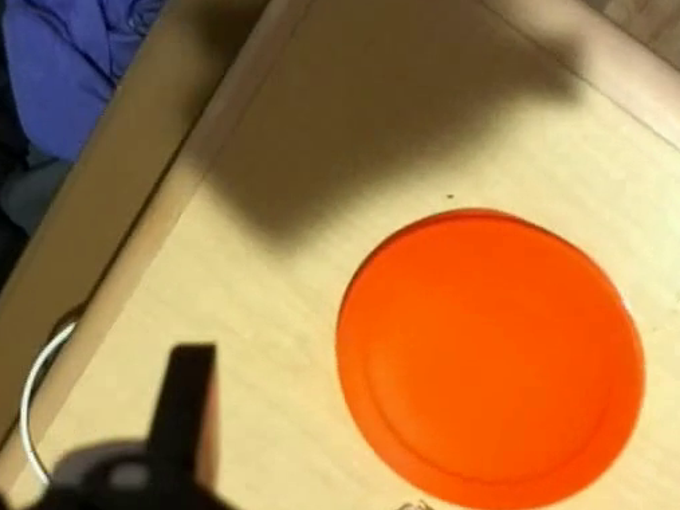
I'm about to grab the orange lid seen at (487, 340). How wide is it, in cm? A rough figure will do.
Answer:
15cm.
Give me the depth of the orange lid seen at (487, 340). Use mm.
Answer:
487mm.
